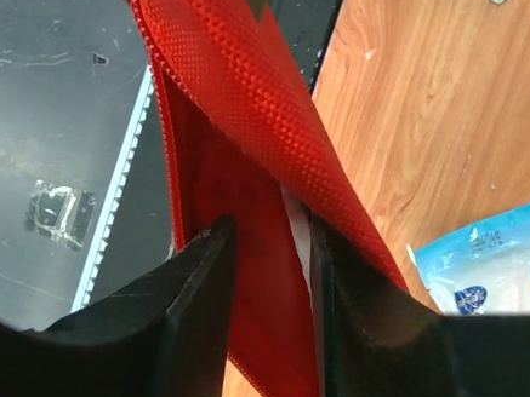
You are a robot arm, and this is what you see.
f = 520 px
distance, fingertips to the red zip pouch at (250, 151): 55 millimetres
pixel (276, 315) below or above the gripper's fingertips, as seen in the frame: below
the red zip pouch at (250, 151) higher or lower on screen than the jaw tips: higher
